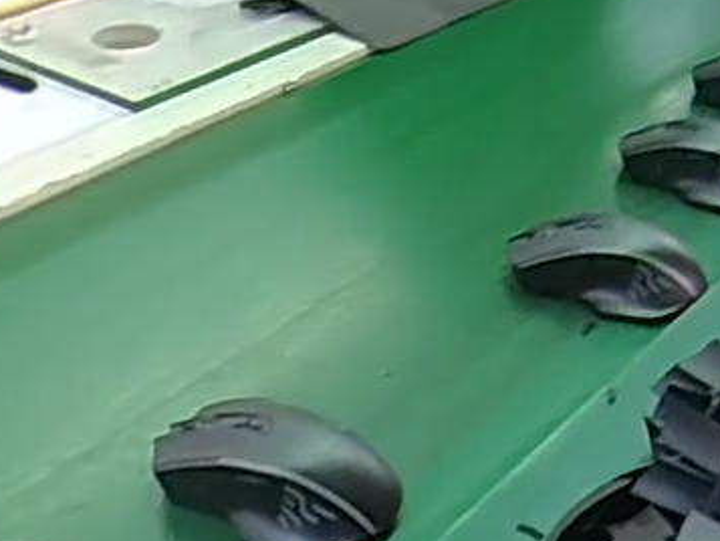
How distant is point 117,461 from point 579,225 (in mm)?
307

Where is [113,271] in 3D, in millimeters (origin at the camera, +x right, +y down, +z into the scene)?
(-145, 1, 733)

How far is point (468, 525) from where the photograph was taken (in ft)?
1.807

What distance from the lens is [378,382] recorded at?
665 millimetres

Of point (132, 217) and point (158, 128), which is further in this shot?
point (158, 128)

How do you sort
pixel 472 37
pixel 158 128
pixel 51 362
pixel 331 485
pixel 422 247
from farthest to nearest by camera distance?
pixel 472 37, pixel 158 128, pixel 422 247, pixel 51 362, pixel 331 485

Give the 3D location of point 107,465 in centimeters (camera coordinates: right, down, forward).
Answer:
(-12.3, 9.5, 60.3)

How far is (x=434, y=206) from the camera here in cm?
81.4

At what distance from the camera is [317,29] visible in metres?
1.054

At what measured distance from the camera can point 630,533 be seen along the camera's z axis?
45.9 centimetres

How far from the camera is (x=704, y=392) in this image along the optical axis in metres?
0.514

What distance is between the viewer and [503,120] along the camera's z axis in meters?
0.935

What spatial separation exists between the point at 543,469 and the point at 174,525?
0.576 feet

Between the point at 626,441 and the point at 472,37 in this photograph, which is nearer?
the point at 626,441

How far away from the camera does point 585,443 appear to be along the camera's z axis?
1.936 ft

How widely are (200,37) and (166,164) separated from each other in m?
0.209

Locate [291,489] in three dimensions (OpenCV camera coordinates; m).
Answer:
(-0.030, 0.097, 0.541)

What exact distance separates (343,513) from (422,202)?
1.060ft

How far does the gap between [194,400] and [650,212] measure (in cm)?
34.0

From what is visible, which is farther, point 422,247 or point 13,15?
point 13,15

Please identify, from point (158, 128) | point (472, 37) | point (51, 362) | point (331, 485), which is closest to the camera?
point (331, 485)

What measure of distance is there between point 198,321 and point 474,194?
9.02 inches

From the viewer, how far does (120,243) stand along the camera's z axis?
76.1 cm
